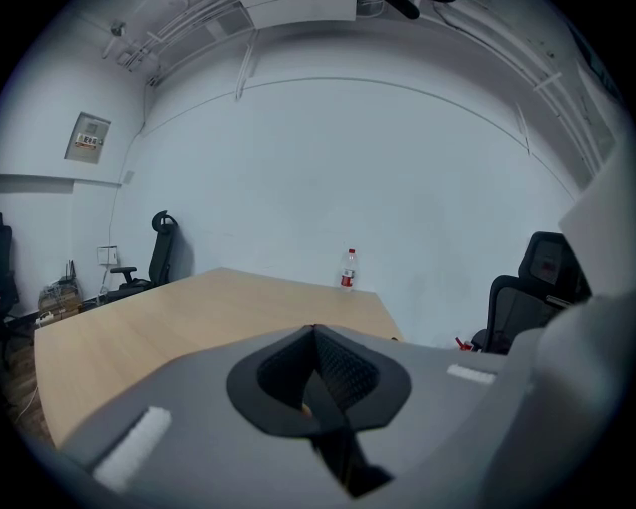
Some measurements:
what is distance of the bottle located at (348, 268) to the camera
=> About 77.8 cm
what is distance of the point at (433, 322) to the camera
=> About 80.8 cm
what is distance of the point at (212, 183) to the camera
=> About 86.9 cm
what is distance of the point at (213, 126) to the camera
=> About 81.6 cm
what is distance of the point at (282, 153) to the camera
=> About 79.6 cm
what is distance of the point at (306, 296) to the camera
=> About 68.8 cm
